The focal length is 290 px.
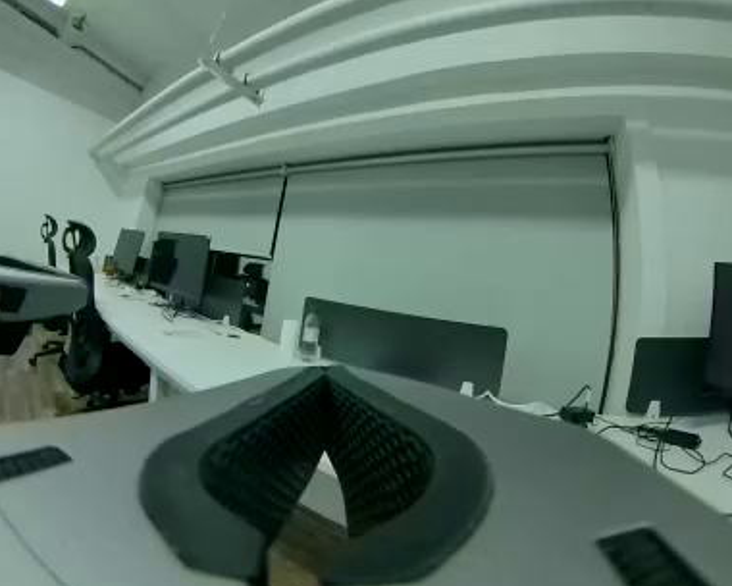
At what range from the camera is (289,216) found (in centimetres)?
170.3

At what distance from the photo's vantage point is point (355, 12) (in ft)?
2.427

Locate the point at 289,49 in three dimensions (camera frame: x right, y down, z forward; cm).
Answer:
(-45.9, -152.2, 139.2)

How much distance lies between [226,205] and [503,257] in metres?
1.912

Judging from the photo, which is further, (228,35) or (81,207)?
(81,207)

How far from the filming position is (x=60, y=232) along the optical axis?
203.4 centimetres

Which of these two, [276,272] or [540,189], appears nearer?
[540,189]

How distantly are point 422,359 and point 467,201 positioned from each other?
71.8 centimetres

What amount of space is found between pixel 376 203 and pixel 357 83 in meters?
0.611

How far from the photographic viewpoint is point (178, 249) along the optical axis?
1503mm

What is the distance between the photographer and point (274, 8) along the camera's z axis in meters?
1.587

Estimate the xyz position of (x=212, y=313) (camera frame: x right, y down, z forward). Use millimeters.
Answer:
(-863, 142, 1552)

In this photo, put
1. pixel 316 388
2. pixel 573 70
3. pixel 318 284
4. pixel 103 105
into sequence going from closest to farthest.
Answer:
pixel 316 388 < pixel 573 70 < pixel 318 284 < pixel 103 105

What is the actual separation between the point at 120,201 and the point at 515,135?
3.834 m

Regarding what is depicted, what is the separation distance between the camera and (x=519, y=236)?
1.163m

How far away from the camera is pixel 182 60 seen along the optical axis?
2.202m

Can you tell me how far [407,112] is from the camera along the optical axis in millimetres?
1167

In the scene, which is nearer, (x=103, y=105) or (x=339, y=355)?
(x=339, y=355)

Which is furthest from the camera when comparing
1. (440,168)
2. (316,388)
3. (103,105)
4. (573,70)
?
(103,105)

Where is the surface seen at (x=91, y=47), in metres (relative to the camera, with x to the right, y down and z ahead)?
(-3.232, -2.721, 1.744)

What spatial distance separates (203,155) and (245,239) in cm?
82.6

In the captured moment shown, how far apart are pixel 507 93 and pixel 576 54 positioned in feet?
1.057

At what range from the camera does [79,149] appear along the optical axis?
203.6 centimetres
